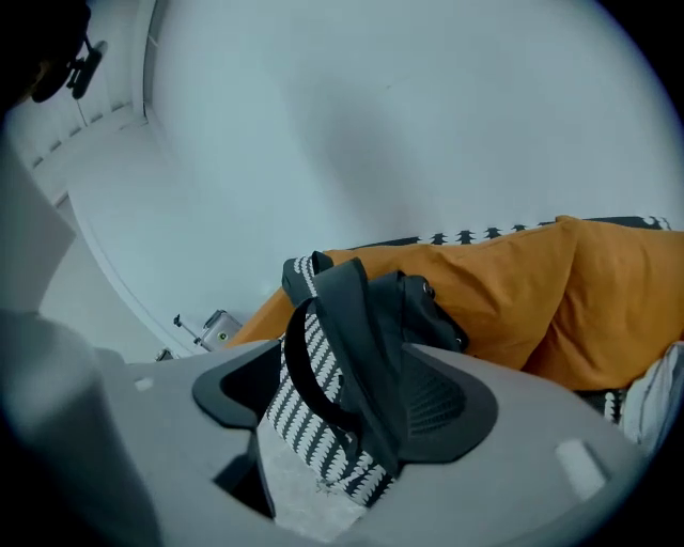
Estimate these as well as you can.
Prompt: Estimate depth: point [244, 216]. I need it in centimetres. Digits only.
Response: 85.5

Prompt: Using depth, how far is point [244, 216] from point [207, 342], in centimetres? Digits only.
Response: 104.8

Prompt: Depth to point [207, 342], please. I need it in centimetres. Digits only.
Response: 101.7

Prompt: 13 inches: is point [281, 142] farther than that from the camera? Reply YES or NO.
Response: YES.

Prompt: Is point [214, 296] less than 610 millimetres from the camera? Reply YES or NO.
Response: NO.

